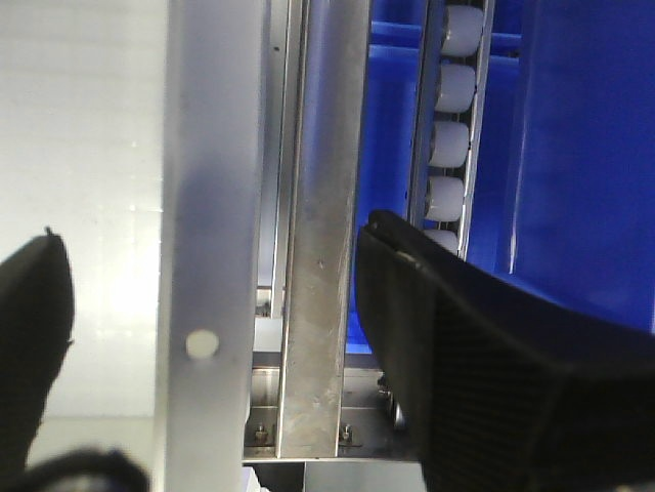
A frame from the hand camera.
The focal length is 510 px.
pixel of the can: No can visible
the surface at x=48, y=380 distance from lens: 110mm
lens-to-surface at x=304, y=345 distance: 280mm
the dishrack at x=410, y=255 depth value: No dishrack in this image
